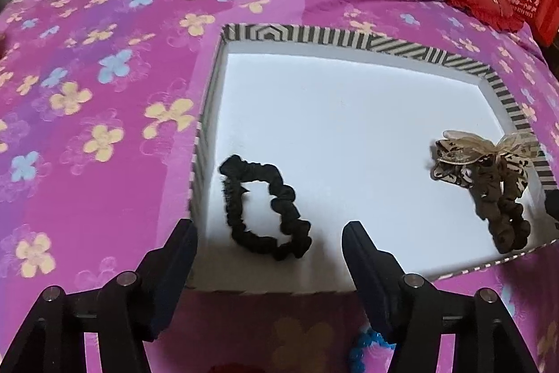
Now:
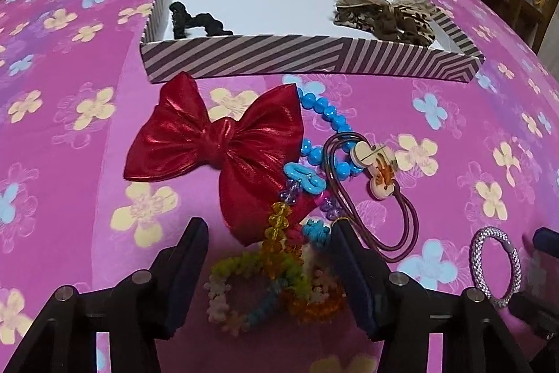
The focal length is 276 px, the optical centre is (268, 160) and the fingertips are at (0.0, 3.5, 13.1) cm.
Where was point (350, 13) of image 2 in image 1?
[454, 163]
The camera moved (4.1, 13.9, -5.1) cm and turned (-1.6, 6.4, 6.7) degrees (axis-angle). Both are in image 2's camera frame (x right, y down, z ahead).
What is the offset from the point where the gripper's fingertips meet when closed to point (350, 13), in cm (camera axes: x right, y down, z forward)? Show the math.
Same point in image 1: (454, 163)
Lens distortion: too large to triangulate
Depth: about 25.6 cm
Right of the camera: about 8.8 cm
Down from the camera: about -15.7 cm
From the fingertips = (right, down, depth) - fingertips = (8.8, -15.7, 25.6) - (0.0, 3.5, 13.1) = (8.8, -19.2, 12.5) cm
Would closing now pinch that exact spot? no
